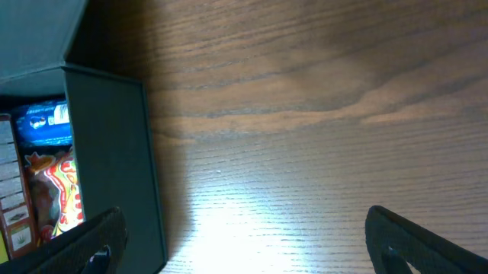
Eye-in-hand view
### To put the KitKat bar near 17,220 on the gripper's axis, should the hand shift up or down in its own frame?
down

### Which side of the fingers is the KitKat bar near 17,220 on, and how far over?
20.5 centimetres to the left

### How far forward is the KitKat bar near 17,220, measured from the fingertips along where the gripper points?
~9.9 centimetres

